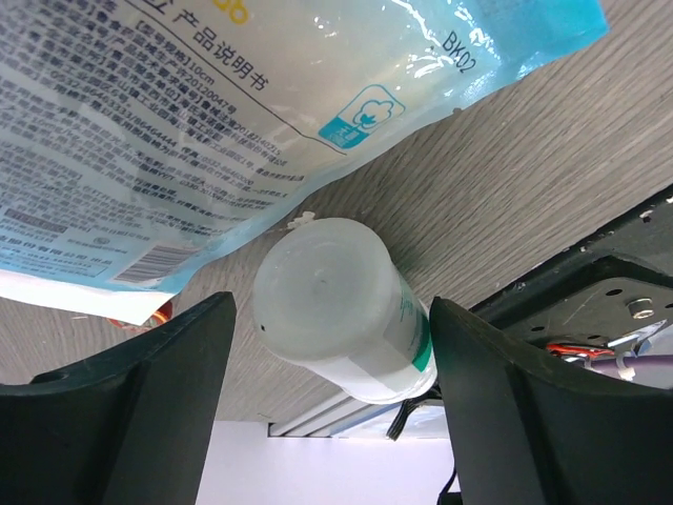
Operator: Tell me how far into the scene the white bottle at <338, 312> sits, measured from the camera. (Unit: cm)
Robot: Around 11 centimetres
